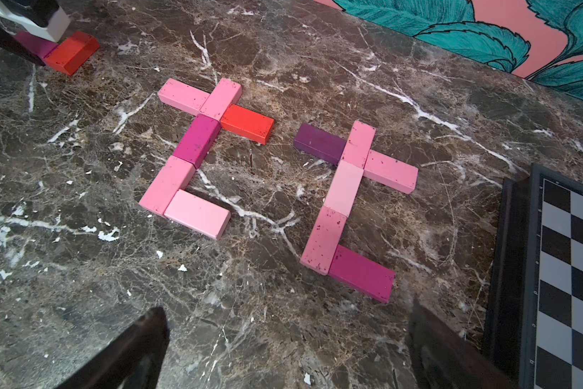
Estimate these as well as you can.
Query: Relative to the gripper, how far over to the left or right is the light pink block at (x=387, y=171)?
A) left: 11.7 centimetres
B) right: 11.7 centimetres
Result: B
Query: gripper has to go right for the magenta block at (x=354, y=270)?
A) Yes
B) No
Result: A
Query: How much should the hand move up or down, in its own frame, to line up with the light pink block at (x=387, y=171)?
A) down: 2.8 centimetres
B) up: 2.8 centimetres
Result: A
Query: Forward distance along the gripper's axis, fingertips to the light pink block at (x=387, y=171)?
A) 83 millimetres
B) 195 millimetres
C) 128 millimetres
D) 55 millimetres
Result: B
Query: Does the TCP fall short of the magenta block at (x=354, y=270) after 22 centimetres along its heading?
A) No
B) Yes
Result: A
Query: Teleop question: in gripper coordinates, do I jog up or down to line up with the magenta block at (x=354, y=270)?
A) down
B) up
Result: A
